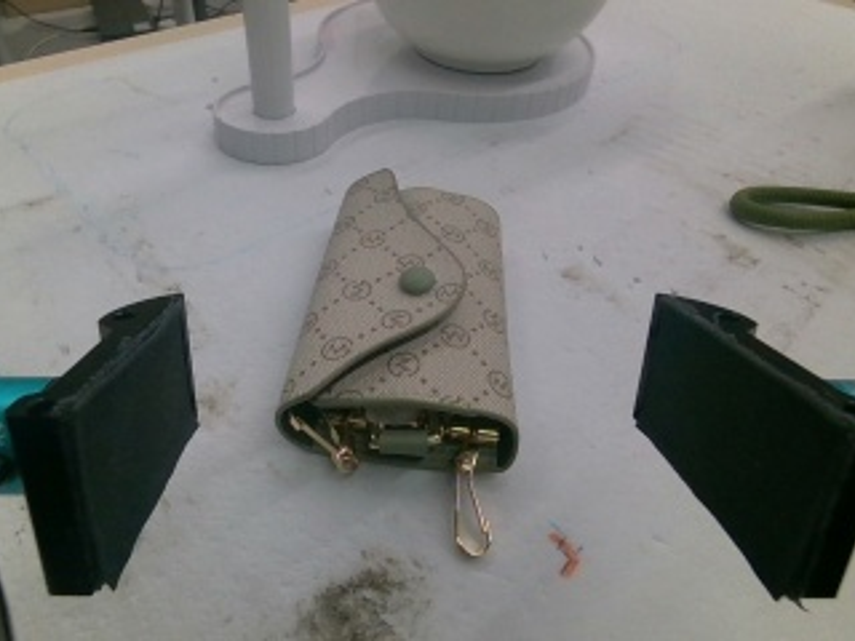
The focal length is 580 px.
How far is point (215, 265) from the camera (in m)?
0.220
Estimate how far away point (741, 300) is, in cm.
21.9
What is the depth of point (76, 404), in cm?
6.7
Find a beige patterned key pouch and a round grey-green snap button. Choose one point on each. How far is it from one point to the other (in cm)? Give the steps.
Beige patterned key pouch: pixel (396, 396), depth: about 14.9 cm
Round grey-green snap button: pixel (415, 279), depth: about 17.1 cm
Gap across the image: about 3.2 cm
Depth gap = 17.1 - 14.9 = 2.2 cm
Straight-line distance = sqrt(gap across the image^2 + depth gap^2) = sqrt(3.2^2 + 2.2^2) = 3.9 cm
